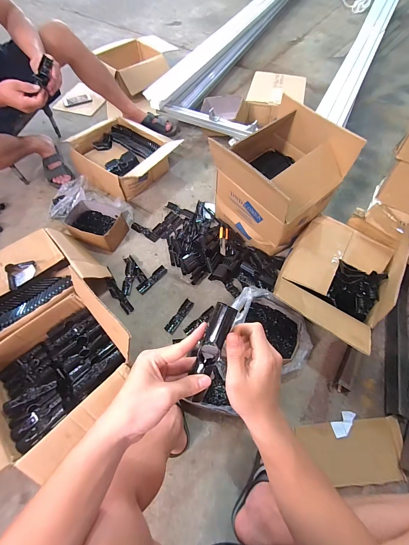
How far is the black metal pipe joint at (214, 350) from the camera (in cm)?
34.6
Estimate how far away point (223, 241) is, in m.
0.957
